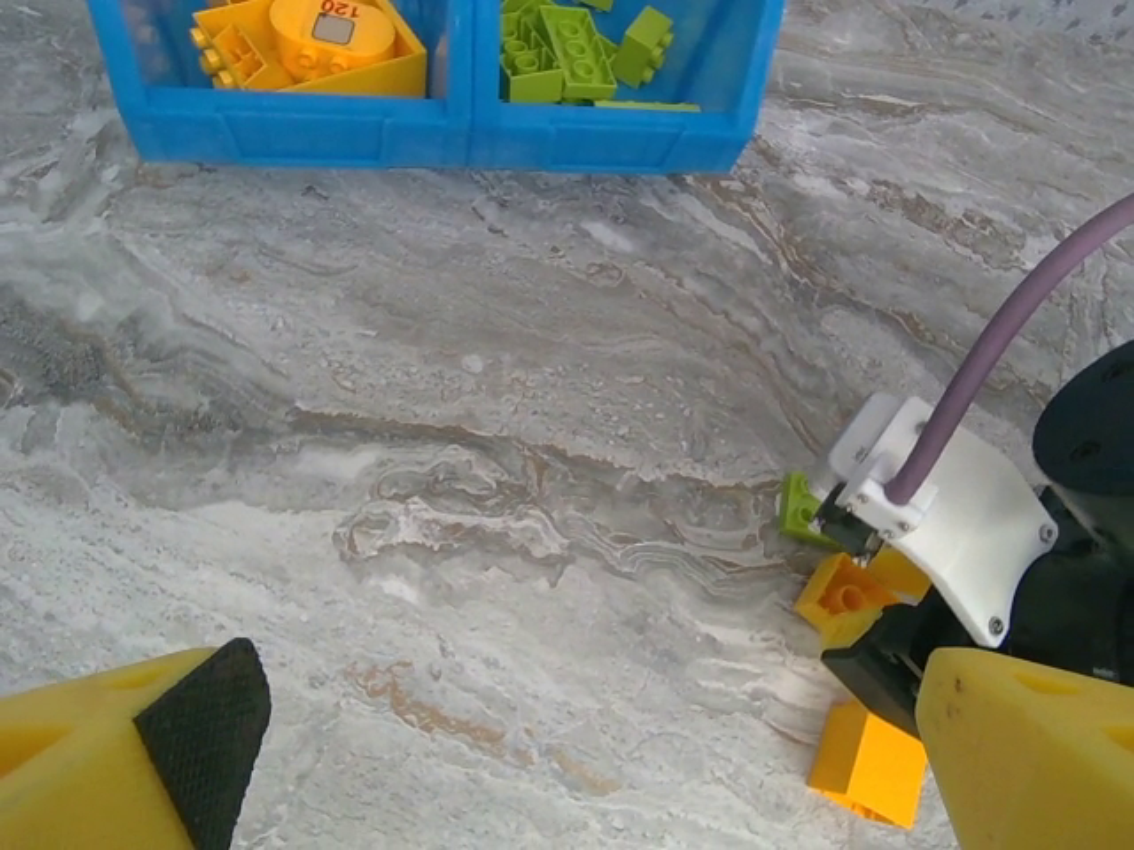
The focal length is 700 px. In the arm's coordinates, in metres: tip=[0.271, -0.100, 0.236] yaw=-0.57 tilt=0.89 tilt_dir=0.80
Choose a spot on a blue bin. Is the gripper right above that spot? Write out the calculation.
Blue bin: pixel (718, 61)
Spot straight below the gripper: (462, 718)
Error right in the image ~ 0.112 m
Error up in the image ~ 0.333 m
Image right, in the arm's axes = (cos(yaw), sin(yaw)) = (cos(-0.57), sin(-0.57)) = (0.842, -0.540)
Image up, in the arm's axes = (-sin(yaw), cos(yaw)) = (0.540, 0.842)
Move = error right * image right + error up * image up = 0.112 * (0.842, -0.540) + 0.333 * (0.540, 0.842) = (0.274, 0.220) m
Target = tip + move = (0.271, -0.100) + (0.274, 0.220) = (0.545, 0.120) m
Distance to move = sqrt(0.274**2 + 0.220**2) = 0.351 m
Lined up (within 0.02 m)? 0.351 >= 0.02, so no
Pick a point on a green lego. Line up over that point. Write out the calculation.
Green lego: pixel (647, 39)
Spot straight below the gripper: (462, 718)
Error right in the image ~ 0.083 m
Error up in the image ~ 0.377 m
Image right, in the arm's axes = (cos(yaw), sin(yaw)) = (cos(-0.57), sin(-0.57)) = (0.842, -0.540)
Image up, in the arm's axes = (-sin(yaw), cos(yaw)) = (0.540, 0.842)
Move = error right * image right + error up * image up = 0.083 * (0.842, -0.540) + 0.377 * (0.540, 0.842) = (0.273, 0.273) m
Target = tip + move = (0.271, -0.100) + (0.273, 0.273) = (0.544, 0.173) m
Distance to move = sqrt(0.273**2 + 0.273**2) = 0.386 m
Lined up to begin with (within 0.02 m)? 0.386 >= 0.02, so no
